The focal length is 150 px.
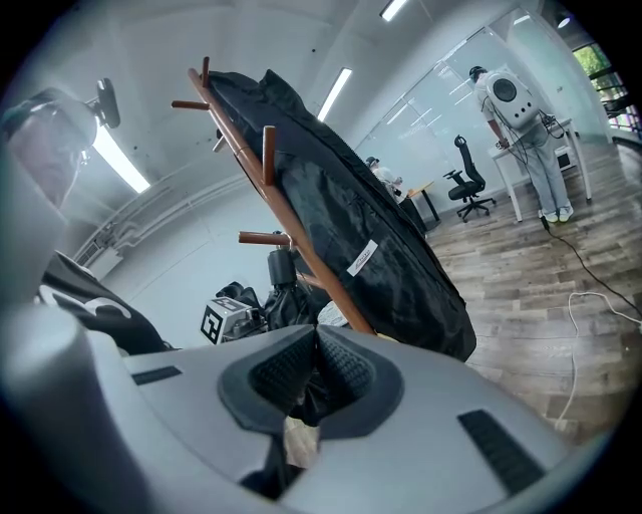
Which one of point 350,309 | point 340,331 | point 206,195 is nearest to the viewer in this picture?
point 340,331

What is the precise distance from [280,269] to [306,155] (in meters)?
0.187

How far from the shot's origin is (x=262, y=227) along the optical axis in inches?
117.61

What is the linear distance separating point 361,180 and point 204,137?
3.568 meters

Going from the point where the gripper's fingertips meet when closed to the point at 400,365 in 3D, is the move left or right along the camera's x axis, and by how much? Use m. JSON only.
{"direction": "right", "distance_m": 0.042}

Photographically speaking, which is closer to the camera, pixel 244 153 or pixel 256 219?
pixel 244 153

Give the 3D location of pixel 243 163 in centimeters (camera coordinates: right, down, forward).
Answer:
(-14.8, -17.4, 24.7)

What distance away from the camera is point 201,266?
2436 millimetres

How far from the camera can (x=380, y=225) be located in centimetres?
21.9

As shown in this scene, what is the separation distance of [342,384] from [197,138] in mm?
3690

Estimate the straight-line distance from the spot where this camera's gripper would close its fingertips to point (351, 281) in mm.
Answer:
138

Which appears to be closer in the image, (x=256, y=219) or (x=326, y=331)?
(x=326, y=331)

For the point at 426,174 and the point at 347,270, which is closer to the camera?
the point at 347,270

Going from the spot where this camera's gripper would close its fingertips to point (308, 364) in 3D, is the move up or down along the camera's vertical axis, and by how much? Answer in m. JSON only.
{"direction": "down", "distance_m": 0.026}

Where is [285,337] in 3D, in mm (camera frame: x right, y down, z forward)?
(-20, 49, 81)

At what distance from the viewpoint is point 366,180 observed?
0.751 ft

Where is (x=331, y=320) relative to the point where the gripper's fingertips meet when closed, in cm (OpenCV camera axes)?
(8.8, 43.8, 95.0)

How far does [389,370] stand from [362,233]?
0.190m

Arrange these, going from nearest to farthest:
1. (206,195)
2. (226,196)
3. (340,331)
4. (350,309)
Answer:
1. (340,331)
2. (350,309)
3. (206,195)
4. (226,196)

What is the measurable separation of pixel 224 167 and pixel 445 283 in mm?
3607

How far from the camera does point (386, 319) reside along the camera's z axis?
0.770 ft

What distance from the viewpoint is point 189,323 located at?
2.170 meters

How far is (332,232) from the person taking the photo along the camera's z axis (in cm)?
22.7

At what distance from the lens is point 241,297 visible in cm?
127.2

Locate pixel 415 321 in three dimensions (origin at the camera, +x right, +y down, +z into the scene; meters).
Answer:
(0.160, 0.114, 0.218)

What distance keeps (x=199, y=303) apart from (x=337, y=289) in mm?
3201

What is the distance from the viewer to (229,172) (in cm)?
255.3
